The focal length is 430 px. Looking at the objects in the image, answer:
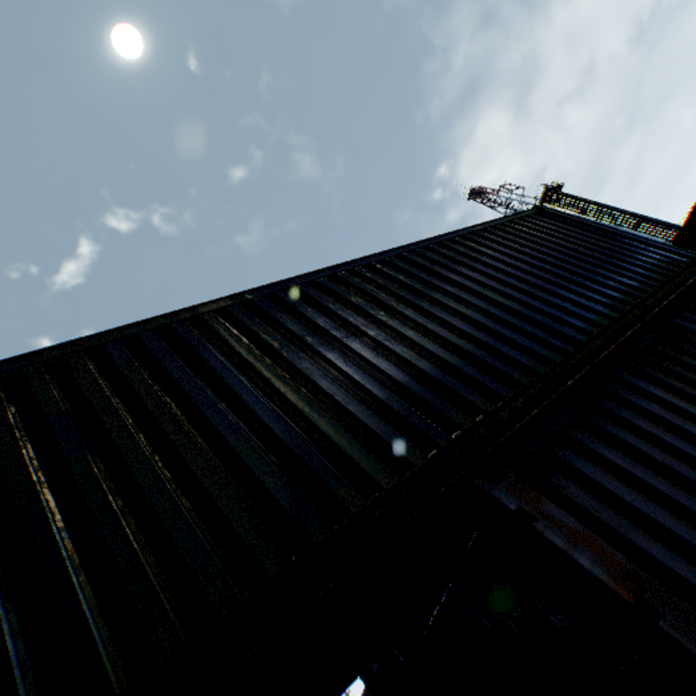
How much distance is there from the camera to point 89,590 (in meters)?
2.07

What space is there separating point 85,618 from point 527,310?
475 centimetres

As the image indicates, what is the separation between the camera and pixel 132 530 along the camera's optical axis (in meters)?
2.35

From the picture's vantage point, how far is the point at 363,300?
15.8ft

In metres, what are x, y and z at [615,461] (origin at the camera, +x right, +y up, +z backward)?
(2.00, -0.85, -3.22)

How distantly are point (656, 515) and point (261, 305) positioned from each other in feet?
12.2

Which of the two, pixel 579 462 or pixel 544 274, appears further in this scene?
pixel 544 274

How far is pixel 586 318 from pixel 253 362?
12.5 feet

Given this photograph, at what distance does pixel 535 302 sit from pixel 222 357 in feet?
12.0

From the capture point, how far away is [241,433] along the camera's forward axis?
2.99 m

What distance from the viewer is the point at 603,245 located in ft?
23.2

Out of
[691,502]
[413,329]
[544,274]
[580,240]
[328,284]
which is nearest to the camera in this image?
[691,502]

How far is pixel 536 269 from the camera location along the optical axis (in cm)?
603

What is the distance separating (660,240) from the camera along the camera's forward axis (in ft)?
147

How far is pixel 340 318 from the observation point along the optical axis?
4.42 metres

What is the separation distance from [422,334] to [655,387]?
7.23 ft

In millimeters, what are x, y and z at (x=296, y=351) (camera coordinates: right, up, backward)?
(-475, -37, -3845)

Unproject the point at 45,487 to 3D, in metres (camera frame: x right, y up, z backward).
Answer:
(-1.82, -0.84, -2.50)

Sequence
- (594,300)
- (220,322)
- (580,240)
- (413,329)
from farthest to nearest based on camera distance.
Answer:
(580,240) → (594,300) → (413,329) → (220,322)

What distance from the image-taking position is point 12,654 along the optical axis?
1812 mm

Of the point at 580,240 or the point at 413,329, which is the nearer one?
the point at 413,329

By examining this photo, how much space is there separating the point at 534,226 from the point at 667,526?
587cm

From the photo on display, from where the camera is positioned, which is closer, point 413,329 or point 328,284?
point 413,329
